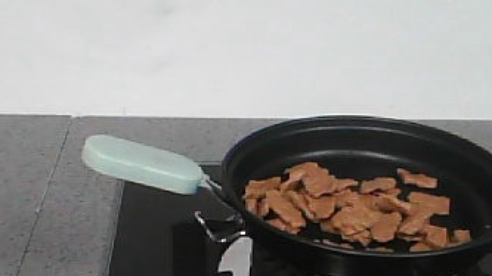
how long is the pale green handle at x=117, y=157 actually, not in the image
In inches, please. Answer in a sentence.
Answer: Measured end to end, the pale green handle at x=117, y=157 is approximately 2.6 inches.
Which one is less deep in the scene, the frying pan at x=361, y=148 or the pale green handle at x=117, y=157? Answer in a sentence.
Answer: Comparing the frying pan at x=361, y=148 and the pale green handle at x=117, y=157, the smaller distance from the camera belongs to the pale green handle.
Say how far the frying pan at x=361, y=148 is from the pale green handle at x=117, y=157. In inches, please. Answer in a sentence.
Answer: Measured point to point, the frying pan at x=361, y=148 and the pale green handle at x=117, y=157 are 7.4 inches apart.
